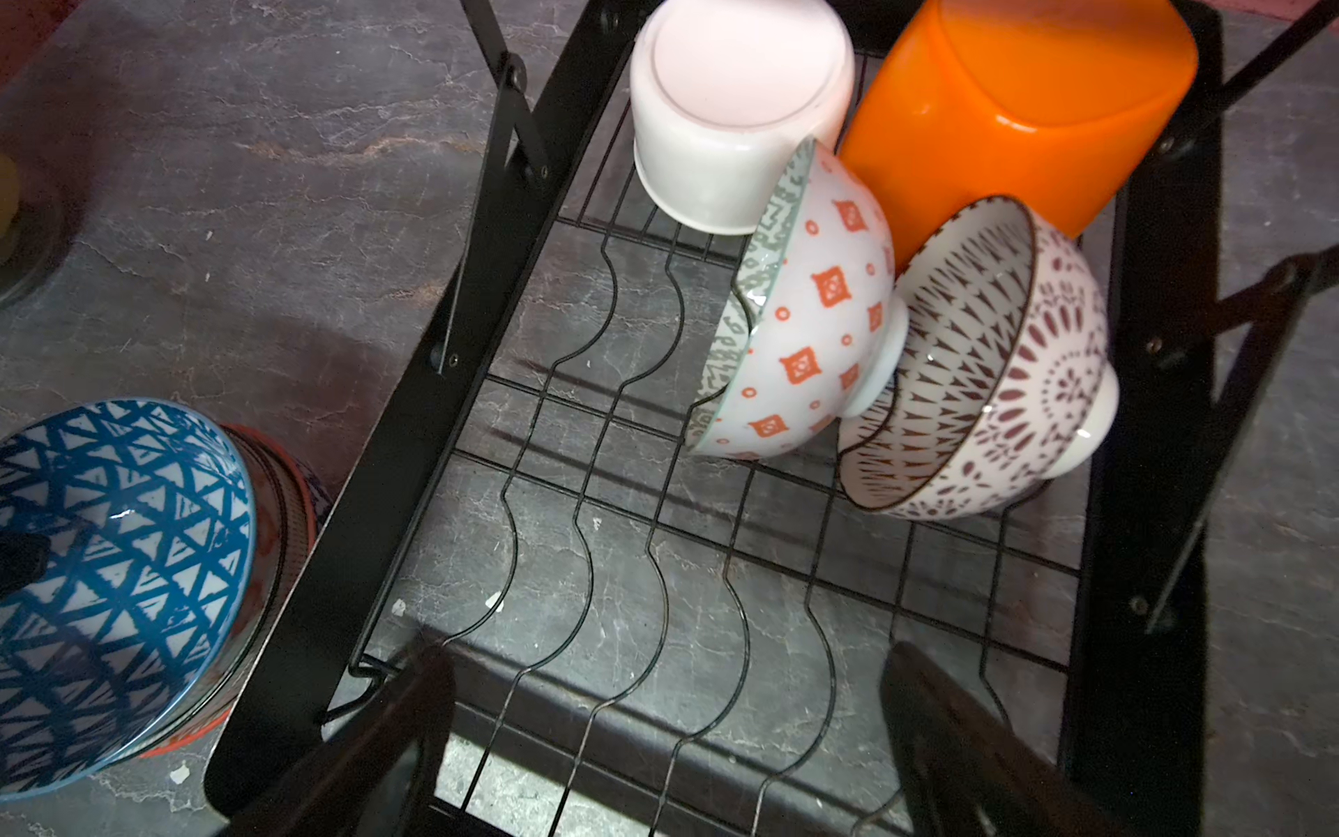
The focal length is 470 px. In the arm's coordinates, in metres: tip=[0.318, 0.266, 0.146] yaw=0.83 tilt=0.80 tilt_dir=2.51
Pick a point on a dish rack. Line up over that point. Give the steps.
Dish rack: pixel (667, 605)
Where the gripper would land: (687, 618)
Error right in the image: about -0.008 m
Error up in the image: about 0.006 m
Image right, in the arm's axes = (cos(yaw), sin(yaw)) = (cos(0.83), sin(0.83)) = (0.675, 0.738)
Image up, in the arm's axes = (-sin(yaw), cos(yaw)) = (-0.738, 0.675)
Move = error right * image right + error up * image up = -0.008 * (0.675, 0.738) + 0.006 * (-0.738, 0.675) = (-0.010, -0.002) m
Target = tip + move = (0.318, 0.266) + (-0.010, -0.002) = (0.308, 0.264) m
Distance to move = sqrt((-0.010)^2 + (-0.002)^2) = 0.010 m
Lined up already (within 0.02 m)? 0.010 < 0.02, so yes
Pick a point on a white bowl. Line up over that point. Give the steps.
White bowl: pixel (741, 68)
Where the gripper would land: (687, 618)
Error right in the image: about 0.033 m
Error up in the image: about 0.214 m
Image right, in the arm's axes = (cos(yaw), sin(yaw)) = (cos(0.83), sin(0.83)) = (0.675, 0.738)
Image up, in the arm's axes = (-sin(yaw), cos(yaw)) = (-0.738, 0.675)
Move = error right * image right + error up * image up = 0.033 * (0.675, 0.738) + 0.214 * (-0.738, 0.675) = (-0.136, 0.169) m
Target = tip + move = (0.318, 0.266) + (-0.136, 0.169) = (0.182, 0.435) m
Distance to move = sqrt((-0.136)^2 + 0.169^2) = 0.217 m
Lined up already (within 0.02 m)? 0.217 >= 0.02, so no
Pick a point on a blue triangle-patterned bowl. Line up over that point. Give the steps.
Blue triangle-patterned bowl: pixel (123, 478)
Where the gripper would land: (687, 618)
Error right in the image: about -0.230 m
Error up in the image: about 0.055 m
Image right, in the arm's axes = (cos(yaw), sin(yaw)) = (cos(0.83), sin(0.83)) = (0.675, 0.738)
Image up, in the arm's axes = (-sin(yaw), cos(yaw)) = (-0.738, 0.675)
Move = error right * image right + error up * image up = -0.230 * (0.675, 0.738) + 0.055 * (-0.738, 0.675) = (-0.196, -0.133) m
Target = tip + move = (0.318, 0.266) + (-0.196, -0.133) = (0.122, 0.133) m
Distance to move = sqrt((-0.196)^2 + (-0.133)^2) = 0.237 m
Lined up already (within 0.02 m)? 0.237 >= 0.02, so no
